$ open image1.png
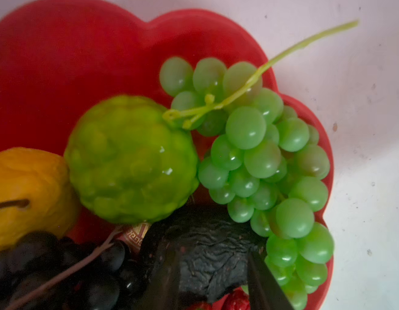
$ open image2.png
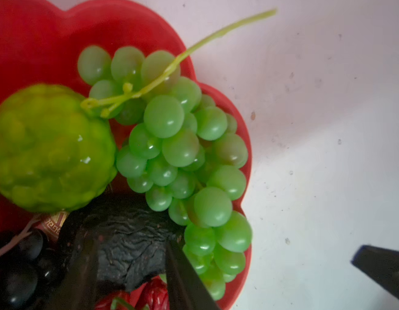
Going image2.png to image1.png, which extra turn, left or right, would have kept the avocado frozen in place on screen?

right

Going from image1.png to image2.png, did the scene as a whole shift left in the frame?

yes

